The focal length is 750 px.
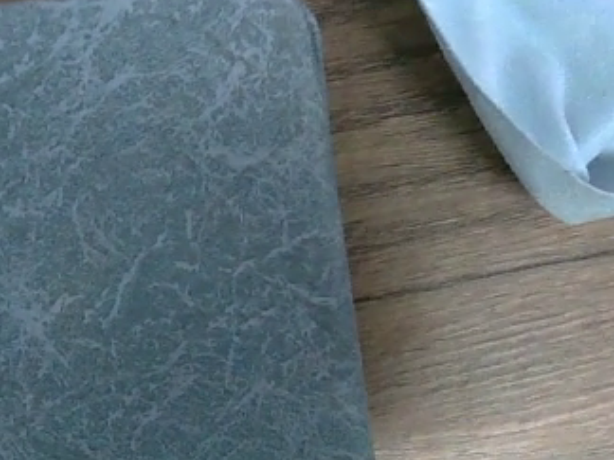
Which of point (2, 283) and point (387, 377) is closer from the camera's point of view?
point (2, 283)

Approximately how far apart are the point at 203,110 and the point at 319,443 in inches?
1.91

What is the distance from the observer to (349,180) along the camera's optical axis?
138 millimetres

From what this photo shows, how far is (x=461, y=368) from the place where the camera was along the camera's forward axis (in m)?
0.142

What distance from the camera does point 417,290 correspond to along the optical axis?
0.141m

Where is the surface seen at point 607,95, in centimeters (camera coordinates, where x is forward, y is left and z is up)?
(12.5, -5.0, 2.2)

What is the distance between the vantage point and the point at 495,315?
142 millimetres

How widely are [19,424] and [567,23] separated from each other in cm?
10.6

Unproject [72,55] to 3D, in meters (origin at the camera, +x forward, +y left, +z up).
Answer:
(0.096, 0.030, 0.022)

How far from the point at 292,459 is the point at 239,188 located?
0.127 feet

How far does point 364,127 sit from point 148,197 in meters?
0.052

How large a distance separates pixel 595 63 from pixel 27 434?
10.6cm

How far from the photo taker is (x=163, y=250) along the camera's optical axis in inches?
3.92

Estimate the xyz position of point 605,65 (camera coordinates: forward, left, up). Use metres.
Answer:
(0.125, -0.049, 0.027)

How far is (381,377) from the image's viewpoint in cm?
14.1

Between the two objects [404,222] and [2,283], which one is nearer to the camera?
[2,283]

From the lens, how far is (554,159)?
0.380 feet

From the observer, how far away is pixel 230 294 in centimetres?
10.1

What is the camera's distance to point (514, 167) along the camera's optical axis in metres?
0.123

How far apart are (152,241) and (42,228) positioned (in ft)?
0.047

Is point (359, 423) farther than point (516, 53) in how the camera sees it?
No
